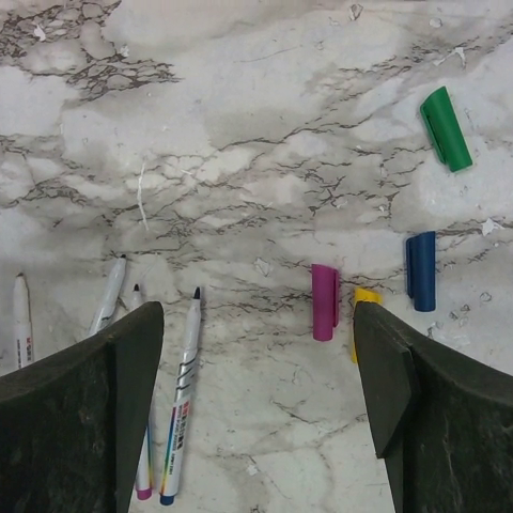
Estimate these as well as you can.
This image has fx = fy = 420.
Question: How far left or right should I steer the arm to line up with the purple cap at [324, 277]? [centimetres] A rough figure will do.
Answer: 3 cm right

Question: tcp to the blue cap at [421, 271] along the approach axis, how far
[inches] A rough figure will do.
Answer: About 2 in

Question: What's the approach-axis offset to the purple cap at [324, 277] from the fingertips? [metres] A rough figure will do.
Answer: About 0.05 m

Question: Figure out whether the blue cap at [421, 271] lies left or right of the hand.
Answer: Right

